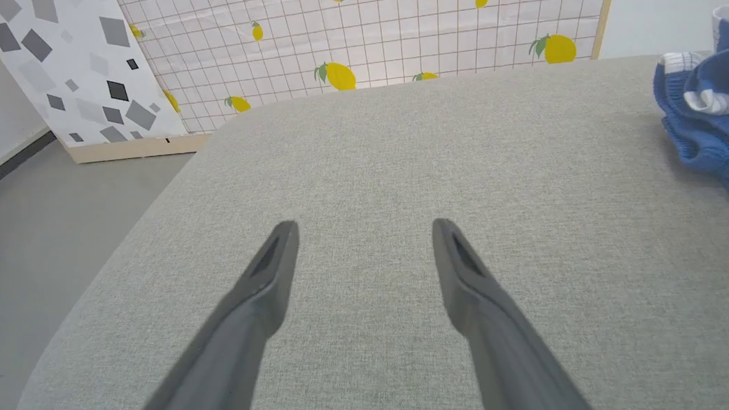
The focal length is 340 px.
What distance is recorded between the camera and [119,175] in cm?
121.9

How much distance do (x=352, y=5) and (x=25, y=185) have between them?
1.49 meters

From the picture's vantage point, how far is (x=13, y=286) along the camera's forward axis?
871 millimetres

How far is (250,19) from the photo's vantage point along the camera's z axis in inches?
36.13

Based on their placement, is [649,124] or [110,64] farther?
[110,64]

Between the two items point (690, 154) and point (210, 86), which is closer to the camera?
point (690, 154)

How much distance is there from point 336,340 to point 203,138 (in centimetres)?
116.8

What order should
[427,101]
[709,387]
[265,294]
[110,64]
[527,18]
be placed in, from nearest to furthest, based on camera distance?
[265,294] < [709,387] < [427,101] < [527,18] < [110,64]

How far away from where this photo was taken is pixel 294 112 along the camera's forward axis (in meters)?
0.48

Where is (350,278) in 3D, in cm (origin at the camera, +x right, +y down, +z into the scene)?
(-1.1, 5.3, 24.5)

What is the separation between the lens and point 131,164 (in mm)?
1267

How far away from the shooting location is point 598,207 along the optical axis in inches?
9.92

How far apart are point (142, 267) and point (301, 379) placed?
19.6 cm

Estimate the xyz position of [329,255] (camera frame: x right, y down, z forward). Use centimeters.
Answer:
(-2.7, 3.9, 26.3)

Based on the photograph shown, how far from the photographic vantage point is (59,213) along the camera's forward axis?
1.11 metres

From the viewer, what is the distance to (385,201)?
0.29 metres

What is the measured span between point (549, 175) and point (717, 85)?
122mm

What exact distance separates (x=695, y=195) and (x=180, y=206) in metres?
0.45

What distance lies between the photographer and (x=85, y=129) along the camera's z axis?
119.9cm

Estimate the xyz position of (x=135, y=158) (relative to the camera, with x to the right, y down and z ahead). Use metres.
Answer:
(-0.887, -0.181, 1.277)

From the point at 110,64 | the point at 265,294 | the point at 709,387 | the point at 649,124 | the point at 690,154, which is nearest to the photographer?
the point at 265,294

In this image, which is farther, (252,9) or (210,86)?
(210,86)

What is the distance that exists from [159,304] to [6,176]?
1.85 m
